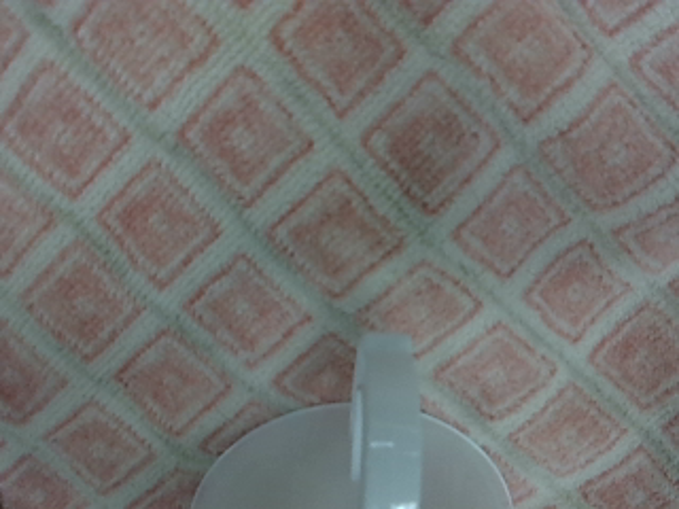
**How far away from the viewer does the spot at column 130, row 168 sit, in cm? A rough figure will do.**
11 cm

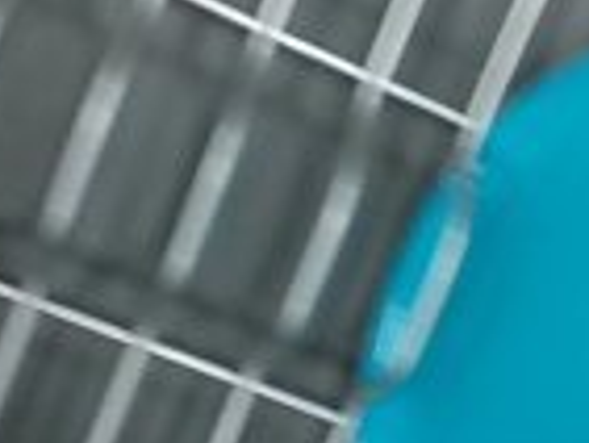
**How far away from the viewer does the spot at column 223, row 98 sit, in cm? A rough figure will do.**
36 cm

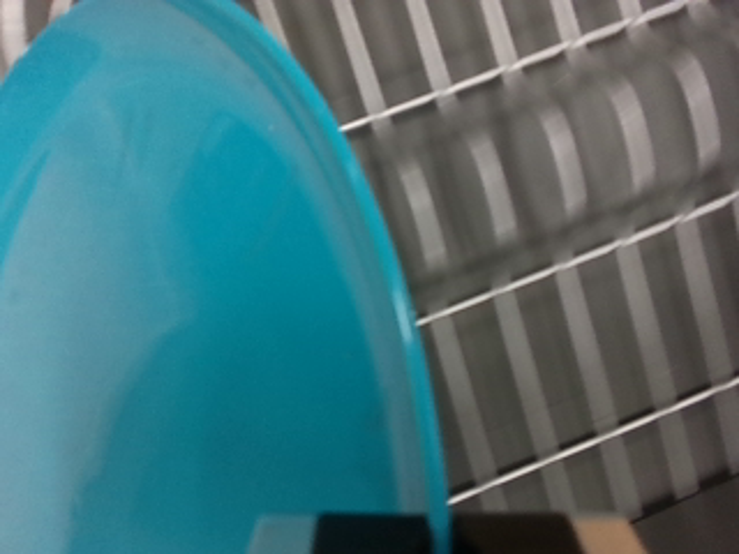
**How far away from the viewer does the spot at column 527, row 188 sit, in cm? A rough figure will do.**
33 cm

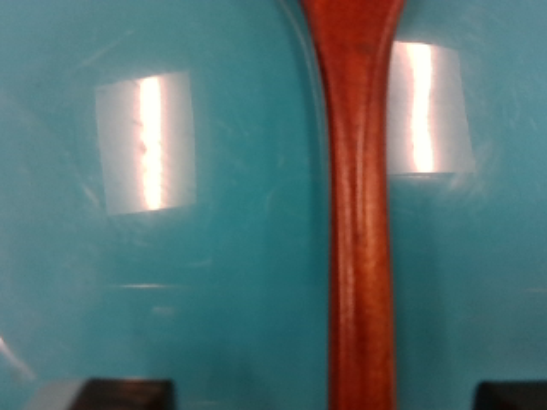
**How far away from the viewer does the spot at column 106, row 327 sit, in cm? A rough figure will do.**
8 cm

